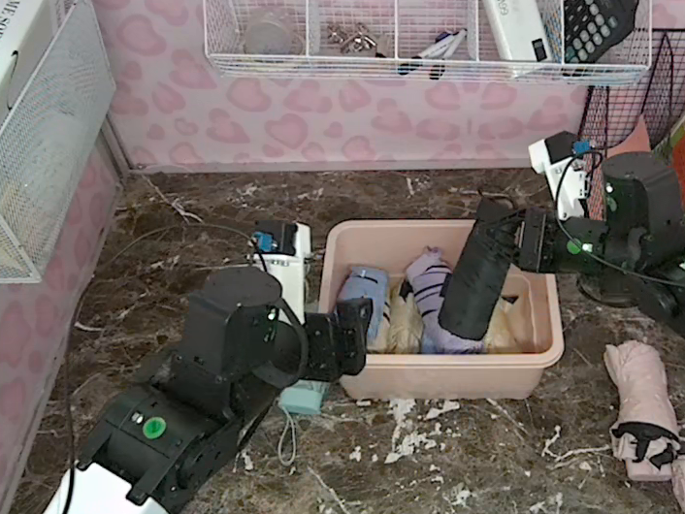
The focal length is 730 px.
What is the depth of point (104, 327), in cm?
104.1
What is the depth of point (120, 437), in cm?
48.8
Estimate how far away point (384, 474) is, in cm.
90.0
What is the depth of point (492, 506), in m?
0.873
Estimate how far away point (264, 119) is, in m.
1.204
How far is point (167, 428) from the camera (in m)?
0.491
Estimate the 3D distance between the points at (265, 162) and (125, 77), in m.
0.259
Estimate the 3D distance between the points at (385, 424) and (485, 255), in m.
0.293
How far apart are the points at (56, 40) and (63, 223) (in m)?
0.212
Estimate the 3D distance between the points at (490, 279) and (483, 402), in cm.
23.2
